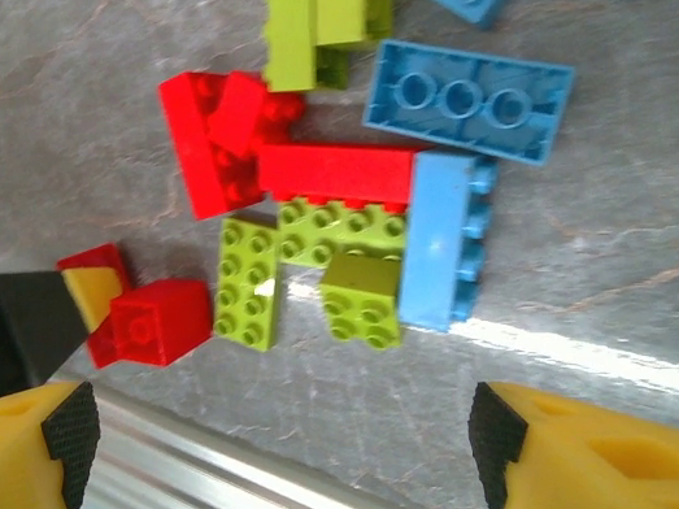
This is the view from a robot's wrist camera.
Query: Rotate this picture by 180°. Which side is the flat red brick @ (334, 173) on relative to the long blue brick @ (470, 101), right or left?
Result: right
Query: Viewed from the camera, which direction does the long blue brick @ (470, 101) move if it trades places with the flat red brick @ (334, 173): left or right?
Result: left
